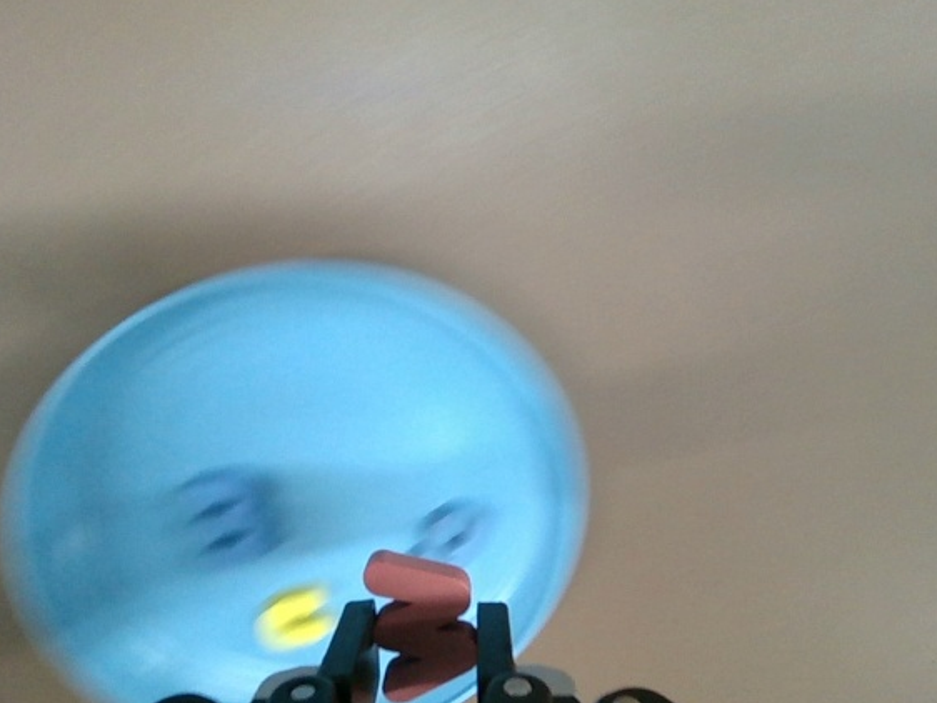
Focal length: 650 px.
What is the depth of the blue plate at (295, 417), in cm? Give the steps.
Physical size ≈ 21.8 cm
Edge pixels: (2, 542), (572, 419)
Size in the image = √((572 − 2)² + (542 − 419)²) = 583 px
Depth = focal length × physical size / size in the image = 650 × 21.8 / 583 = 24.3 cm
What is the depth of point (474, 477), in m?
0.256
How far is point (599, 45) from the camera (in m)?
0.217
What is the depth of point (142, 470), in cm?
22.9
